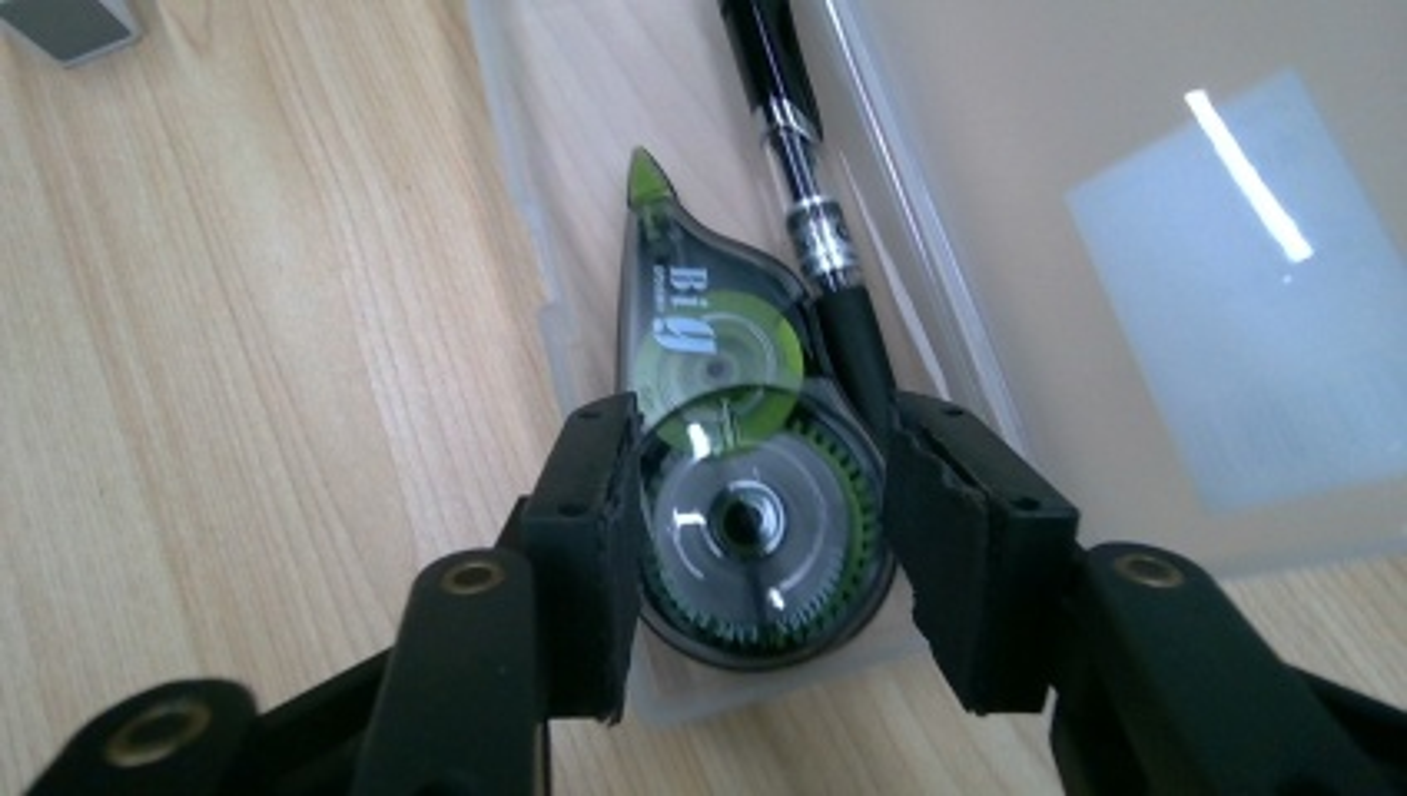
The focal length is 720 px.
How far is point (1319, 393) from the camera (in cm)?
14.5
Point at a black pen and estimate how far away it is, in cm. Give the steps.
Pixel: (754, 34)
Opposite edges: (788, 227), (839, 212)
Size in pixels = sqrt((839 - 788)^2 + (227 - 212)^2) = 53 px
True size: about 1.1 cm
Depth = focal length * true size / size in pixels = 720 * 1.1 / 53 = 14.9 cm
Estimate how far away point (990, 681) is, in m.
0.074
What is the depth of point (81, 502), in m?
0.140
